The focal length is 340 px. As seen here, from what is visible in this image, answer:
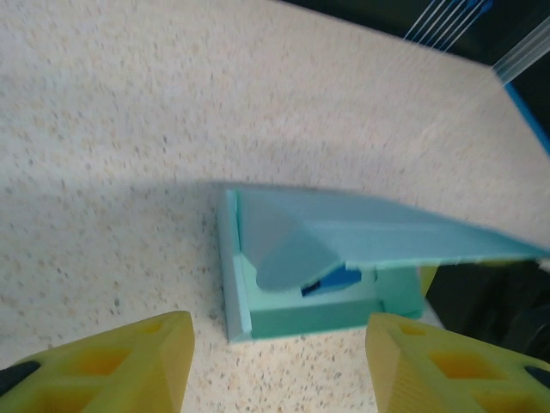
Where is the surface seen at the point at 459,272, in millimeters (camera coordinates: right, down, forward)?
(116, 42, 209)

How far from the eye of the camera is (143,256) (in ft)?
0.781

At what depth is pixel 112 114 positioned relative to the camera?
0.283m

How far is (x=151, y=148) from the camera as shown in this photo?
0.282 m

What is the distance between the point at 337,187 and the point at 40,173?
259mm

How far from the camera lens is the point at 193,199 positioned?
0.276 metres

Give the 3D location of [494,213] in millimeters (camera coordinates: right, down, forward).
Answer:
(294, 10, 444)

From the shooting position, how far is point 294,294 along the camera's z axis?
26.9cm

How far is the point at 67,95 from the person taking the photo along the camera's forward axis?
274 mm

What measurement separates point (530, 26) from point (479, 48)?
3.56 inches

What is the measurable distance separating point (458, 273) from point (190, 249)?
186mm

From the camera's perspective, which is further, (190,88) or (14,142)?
(190,88)

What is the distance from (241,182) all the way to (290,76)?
0.180 m

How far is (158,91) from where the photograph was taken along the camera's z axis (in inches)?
12.36

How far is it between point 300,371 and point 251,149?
19.9 cm

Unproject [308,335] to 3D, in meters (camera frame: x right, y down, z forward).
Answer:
(0.026, 0.101, 0.259)

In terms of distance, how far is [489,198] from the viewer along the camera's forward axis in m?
0.456

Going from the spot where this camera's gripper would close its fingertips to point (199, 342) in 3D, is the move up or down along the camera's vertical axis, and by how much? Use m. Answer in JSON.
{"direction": "down", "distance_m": 0.058}

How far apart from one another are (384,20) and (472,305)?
0.543 metres

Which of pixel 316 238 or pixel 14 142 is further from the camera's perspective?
pixel 14 142

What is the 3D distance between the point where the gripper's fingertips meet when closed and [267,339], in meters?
0.163

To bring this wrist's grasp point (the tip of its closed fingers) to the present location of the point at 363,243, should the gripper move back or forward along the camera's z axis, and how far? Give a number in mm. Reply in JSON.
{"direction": "forward", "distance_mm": 55}

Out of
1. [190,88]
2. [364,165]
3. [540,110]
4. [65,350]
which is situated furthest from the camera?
[540,110]

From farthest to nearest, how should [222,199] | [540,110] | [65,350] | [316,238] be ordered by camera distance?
[540,110], [222,199], [316,238], [65,350]

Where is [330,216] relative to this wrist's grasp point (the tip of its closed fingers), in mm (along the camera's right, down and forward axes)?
(29, -29, 89)

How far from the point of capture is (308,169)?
344mm

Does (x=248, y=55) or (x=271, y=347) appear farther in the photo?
(x=248, y=55)
